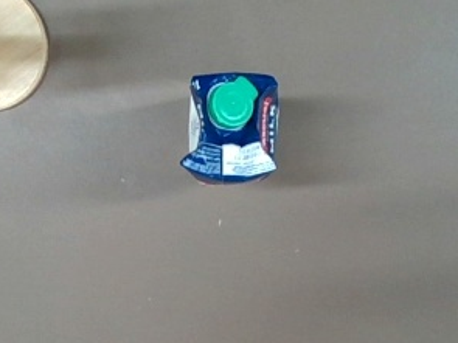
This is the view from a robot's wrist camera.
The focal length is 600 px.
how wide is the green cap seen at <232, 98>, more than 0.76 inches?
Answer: Yes.
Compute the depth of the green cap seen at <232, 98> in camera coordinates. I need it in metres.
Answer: 0.418 metres.
